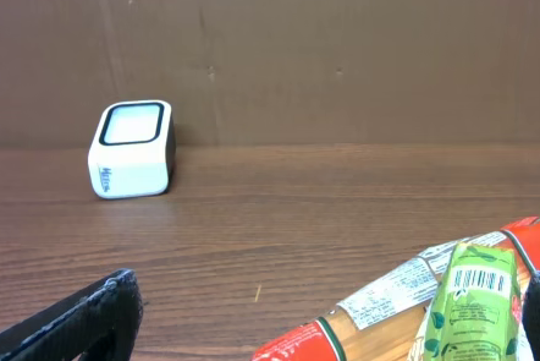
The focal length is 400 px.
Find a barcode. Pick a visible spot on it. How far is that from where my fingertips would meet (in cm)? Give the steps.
Where the fingertips would meet: pixel (329, 292), depth ≈ 9.5 cm
Barcode: pixel (473, 277), depth ≈ 24.0 cm
Forward = object depth - fingertip depth = 24.0 - 9.5 = 14.5 cm
Right of the fingertips ≈ 8.7 cm
Down from the fingertips ≈ 4.4 cm
Total distance = sqrt(forward^2 + right^2 + down^2) = sqrt(14.5^2 + 8.7^2 + 4.4^2) = 17.5 cm
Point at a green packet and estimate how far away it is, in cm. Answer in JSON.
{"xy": [475, 305], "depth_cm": 22.1}
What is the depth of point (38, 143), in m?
0.646
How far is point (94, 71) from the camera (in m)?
0.599
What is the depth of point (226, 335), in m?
0.308
